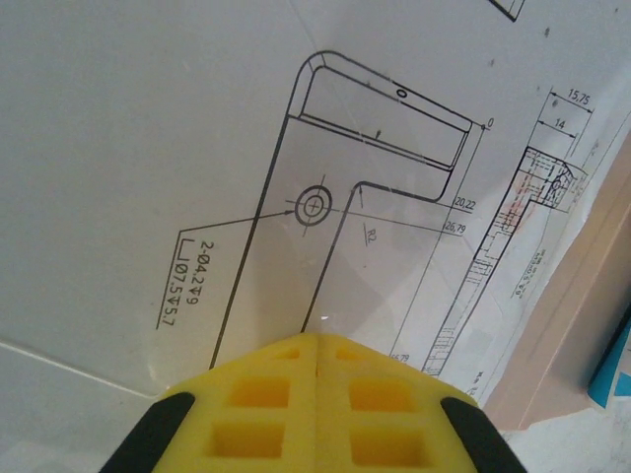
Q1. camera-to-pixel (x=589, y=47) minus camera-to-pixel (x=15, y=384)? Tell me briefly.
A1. Just about 3.5 centimetres.

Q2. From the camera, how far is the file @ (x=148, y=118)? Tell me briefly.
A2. 5.6 centimetres or so.

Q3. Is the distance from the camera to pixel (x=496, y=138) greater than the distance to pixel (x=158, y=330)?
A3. Yes

